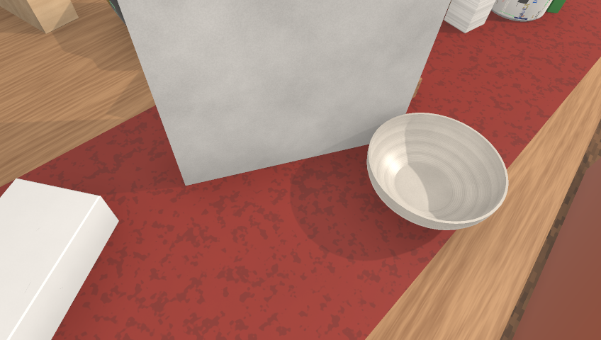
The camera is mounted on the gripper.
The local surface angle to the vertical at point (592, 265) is 0 deg.
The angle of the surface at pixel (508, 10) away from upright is 0 deg.
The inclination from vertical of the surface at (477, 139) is 6 deg.
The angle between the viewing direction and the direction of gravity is 36 deg.
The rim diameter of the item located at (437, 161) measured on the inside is 9.7 centimeters.
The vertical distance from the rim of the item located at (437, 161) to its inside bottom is 3.2 centimeters.
